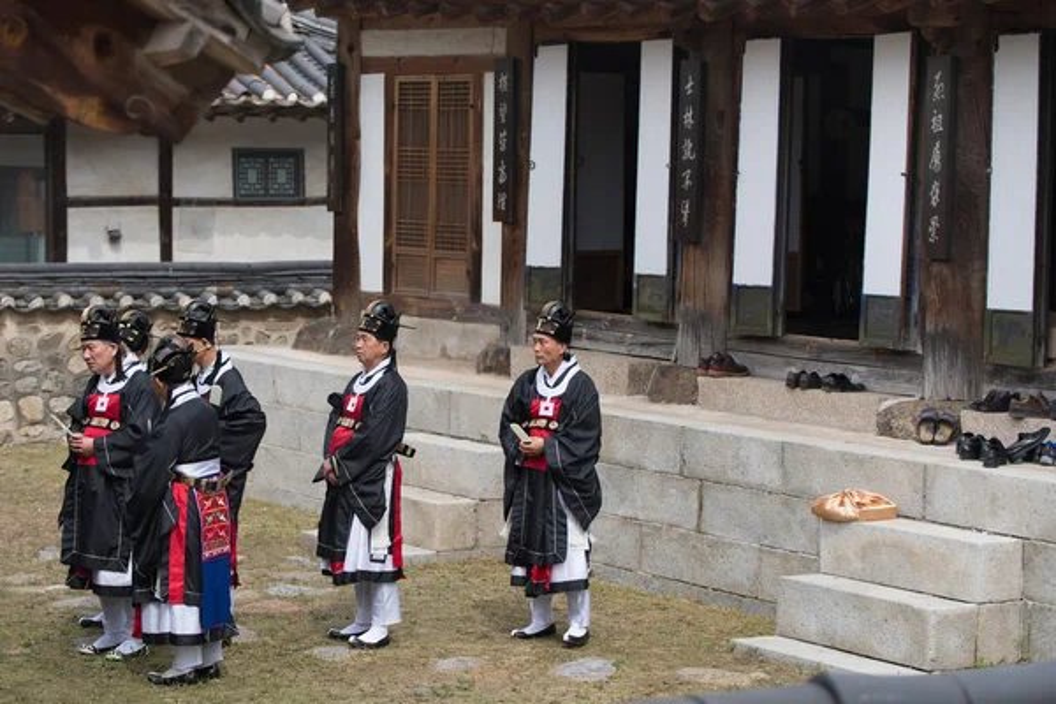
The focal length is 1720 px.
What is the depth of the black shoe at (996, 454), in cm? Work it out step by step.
Opposite edges: (994, 437), (994, 468)
Physical size across the line of sight ~ 18.1 cm
Size in pixels = 468 - 437 = 31 px
Distance from the camera = focal length * physical size / size in pixels = 1720 * 18.1 / 31 = 1004.3 cm
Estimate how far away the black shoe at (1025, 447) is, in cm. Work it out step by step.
Opposite edges: (1006, 447), (1047, 437)
Physical size across the line of sight ~ 25.2 cm
Size in pixels = sqrt((1047 - 1006)**2 + (447 - 437)**2) = 42 px
Distance from the camera = focal length * physical size / size in pixels = 1720 * 25.2 / 42 = 1032.0 cm
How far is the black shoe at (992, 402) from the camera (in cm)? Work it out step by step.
Opposite edges: (971, 403), (1010, 403)
Physical size across the line of sight ~ 24.8 cm
Size in pixels = 1010 - 971 = 39 px
Distance from the camera = focal length * physical size / size in pixels = 1720 * 24.8 / 39 = 1093.7 cm
